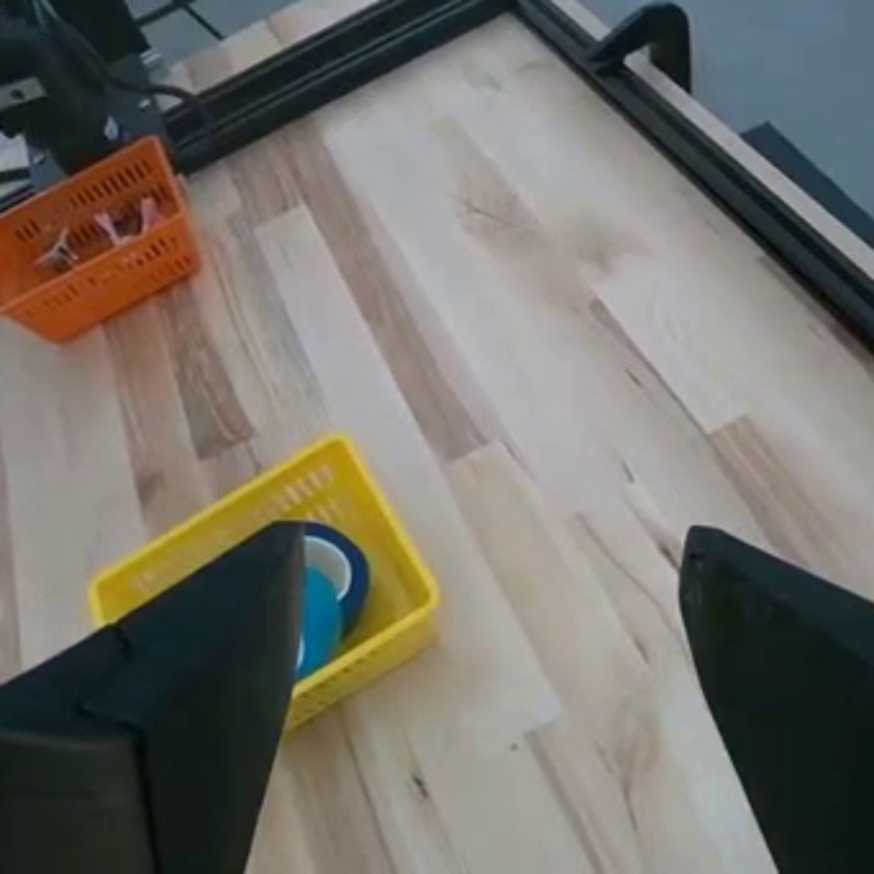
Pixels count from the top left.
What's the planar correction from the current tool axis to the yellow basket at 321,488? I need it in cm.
6.1 cm left, 13.5 cm down
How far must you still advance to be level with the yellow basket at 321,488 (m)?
0.304 m
